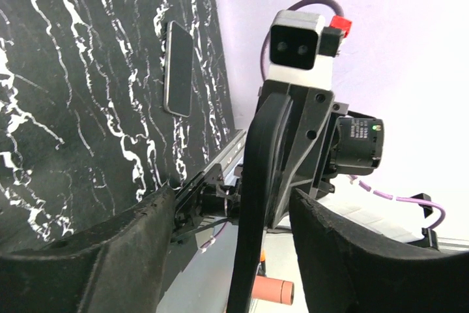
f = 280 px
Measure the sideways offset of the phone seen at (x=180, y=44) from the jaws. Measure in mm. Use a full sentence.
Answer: I need to move sideways to line up with the phone seen at (x=180, y=44), and the move is 91 millimetres to the left.
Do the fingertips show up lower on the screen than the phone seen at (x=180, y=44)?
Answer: Yes.
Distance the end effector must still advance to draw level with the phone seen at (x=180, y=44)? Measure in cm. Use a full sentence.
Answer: Along the tool axis, the phone seen at (x=180, y=44) sits beyond the tool tip by 37.0 centimetres.
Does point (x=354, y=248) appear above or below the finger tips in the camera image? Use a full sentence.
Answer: In the camera image, point (x=354, y=248) is below the finger tips.
